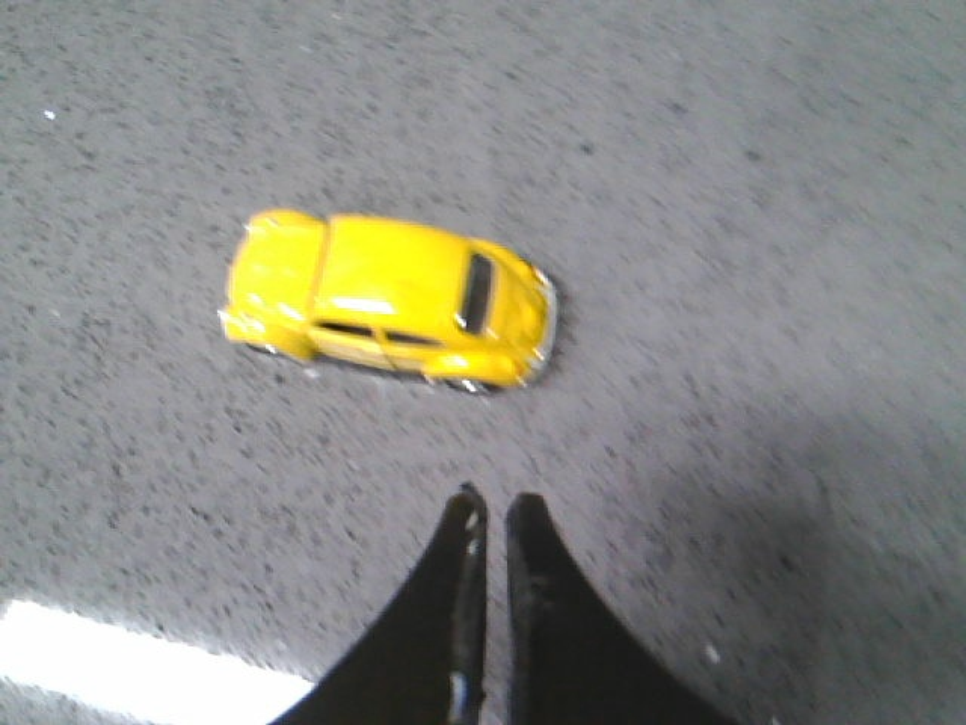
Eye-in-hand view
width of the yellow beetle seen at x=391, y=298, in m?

0.048 meters

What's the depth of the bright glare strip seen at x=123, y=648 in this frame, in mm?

231 millimeters

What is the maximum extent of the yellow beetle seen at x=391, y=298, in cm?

10.9 centimeters

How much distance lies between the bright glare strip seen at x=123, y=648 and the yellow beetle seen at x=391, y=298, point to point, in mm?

137 millimeters

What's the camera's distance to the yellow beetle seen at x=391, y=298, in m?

0.223 meters

